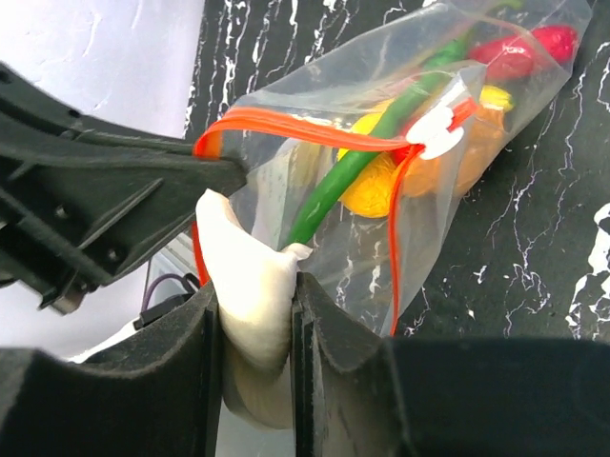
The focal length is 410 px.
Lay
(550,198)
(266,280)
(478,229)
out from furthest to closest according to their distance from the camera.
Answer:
(478,229)
(550,198)
(266,280)

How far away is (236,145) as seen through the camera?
0.583 feet

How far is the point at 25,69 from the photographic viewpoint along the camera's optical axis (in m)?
0.515

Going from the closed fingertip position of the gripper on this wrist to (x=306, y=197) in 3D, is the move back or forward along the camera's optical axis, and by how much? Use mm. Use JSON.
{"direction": "forward", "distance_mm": 24}

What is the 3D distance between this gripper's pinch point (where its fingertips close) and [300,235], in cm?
3.2

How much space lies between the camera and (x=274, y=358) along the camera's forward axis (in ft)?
0.382

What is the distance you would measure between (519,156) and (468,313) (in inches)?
5.20

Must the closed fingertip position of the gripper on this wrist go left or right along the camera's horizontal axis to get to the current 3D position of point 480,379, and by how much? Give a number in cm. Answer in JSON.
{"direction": "right", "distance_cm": 3.0}

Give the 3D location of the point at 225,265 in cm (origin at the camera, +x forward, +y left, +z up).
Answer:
(11.5, 2.3, -1.0)

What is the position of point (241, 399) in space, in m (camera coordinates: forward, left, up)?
(0.118, 0.018, -0.050)

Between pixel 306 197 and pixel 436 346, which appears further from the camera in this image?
pixel 306 197

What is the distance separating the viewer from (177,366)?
6.7 cm

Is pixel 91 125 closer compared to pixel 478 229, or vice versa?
pixel 91 125

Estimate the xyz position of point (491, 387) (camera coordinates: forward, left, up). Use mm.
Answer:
(33, -14, -12)

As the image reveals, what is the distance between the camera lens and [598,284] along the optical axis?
29.0 centimetres

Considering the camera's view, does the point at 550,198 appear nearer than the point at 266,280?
No

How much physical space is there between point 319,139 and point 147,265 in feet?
2.249

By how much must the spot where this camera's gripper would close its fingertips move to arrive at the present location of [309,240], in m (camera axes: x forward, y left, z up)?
(0.029, -0.018, 0.014)

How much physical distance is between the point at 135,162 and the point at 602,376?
0.168 metres

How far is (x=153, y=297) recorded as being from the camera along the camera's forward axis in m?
0.724

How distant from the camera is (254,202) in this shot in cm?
18.0

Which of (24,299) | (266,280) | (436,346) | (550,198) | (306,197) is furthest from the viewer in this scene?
(24,299)

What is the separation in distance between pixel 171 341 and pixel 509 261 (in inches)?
12.19

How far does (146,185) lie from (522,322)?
29.2 centimetres

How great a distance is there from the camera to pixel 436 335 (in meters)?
0.372

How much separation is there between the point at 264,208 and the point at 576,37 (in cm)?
26.2

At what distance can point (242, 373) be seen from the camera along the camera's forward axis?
117 millimetres
